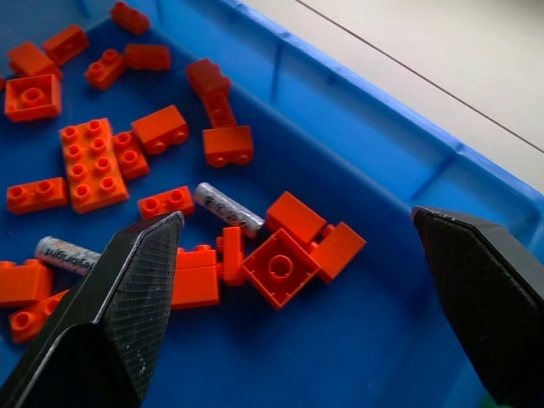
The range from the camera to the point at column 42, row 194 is 19.5 centimetres.
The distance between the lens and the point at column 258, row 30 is 19.9 centimetres.
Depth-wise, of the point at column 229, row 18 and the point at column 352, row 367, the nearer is the point at column 352, row 367.
